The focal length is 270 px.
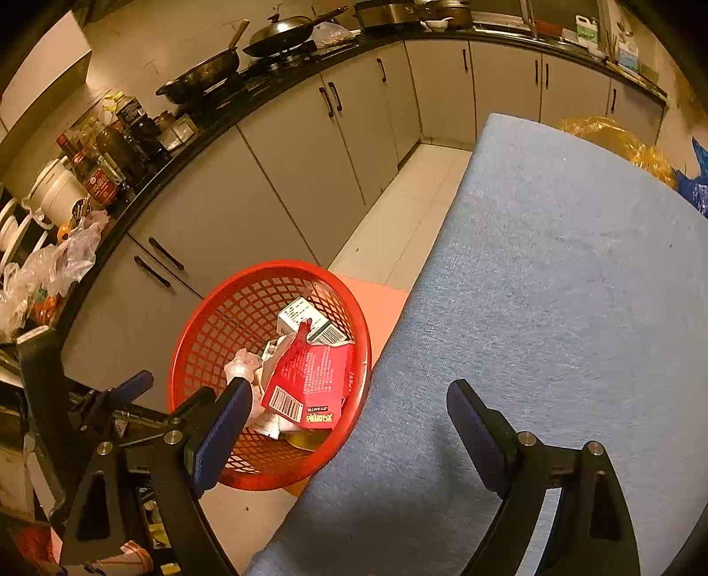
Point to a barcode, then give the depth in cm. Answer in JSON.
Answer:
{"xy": [329, 336], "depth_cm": 26.6}

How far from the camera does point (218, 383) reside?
28.3cm

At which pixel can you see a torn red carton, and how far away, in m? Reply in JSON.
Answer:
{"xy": [309, 377], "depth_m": 0.223}

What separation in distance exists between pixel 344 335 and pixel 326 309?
3.2 cm

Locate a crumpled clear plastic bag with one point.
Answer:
[241,365]

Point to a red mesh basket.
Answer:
(186, 346)

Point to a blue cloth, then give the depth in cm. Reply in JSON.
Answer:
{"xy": [552, 265], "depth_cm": 18.2}

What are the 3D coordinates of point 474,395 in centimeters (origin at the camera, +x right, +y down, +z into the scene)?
(5.1, 3.6, 9.8)

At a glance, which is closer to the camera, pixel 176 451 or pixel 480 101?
pixel 176 451

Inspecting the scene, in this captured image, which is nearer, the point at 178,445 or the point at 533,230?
the point at 178,445

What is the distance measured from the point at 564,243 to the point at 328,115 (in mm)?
918

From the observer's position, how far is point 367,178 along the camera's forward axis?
3.834 ft

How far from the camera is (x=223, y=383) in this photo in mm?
290

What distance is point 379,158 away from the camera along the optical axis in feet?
3.876

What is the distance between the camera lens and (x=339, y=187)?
1031 millimetres

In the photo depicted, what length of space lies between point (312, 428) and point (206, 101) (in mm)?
1013

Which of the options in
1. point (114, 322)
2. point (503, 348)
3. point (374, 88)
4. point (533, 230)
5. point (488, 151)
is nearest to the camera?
point (503, 348)

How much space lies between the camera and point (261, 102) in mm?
575

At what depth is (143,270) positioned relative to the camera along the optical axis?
51.6 centimetres

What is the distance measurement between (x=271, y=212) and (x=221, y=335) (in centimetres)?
61.5

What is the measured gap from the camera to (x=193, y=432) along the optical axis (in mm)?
72

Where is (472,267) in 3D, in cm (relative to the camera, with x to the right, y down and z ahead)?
(10.1, -3.1, 20.2)

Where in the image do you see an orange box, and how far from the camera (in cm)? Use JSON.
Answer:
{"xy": [376, 301], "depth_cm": 42.1}
